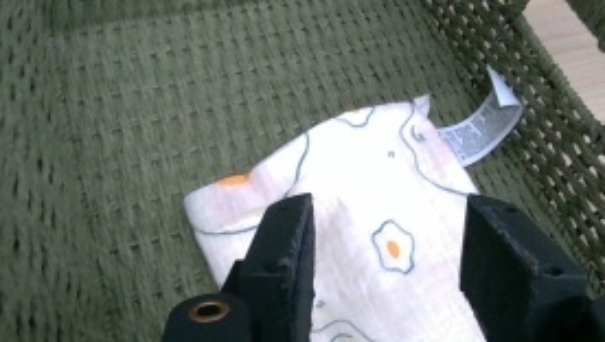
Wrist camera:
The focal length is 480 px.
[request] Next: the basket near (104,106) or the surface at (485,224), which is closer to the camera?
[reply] the surface at (485,224)
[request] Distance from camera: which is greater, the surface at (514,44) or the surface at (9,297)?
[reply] the surface at (514,44)
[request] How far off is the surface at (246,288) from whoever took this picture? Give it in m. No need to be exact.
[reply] approx. 0.07 m
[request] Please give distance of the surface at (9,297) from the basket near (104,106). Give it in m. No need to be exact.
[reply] approx. 0.17 m
